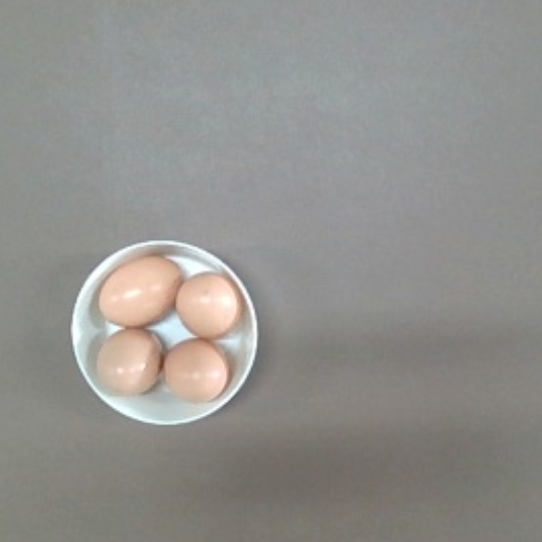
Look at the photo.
Q: Could you tell me whether the orange-brown egg at x=128, y=365 would fit into a gap 67mm wide? (yes/no)
A: yes
Q: distance from the orange-brown egg at x=128, y=365 to the bowl at x=158, y=405? No need to be exact. Reply in plain English.
A: That's roughly 35mm.
Q: please estimate depth for the orange-brown egg at x=128, y=365
No need to be exact. Reply in plain English.
A: Close to 500mm.
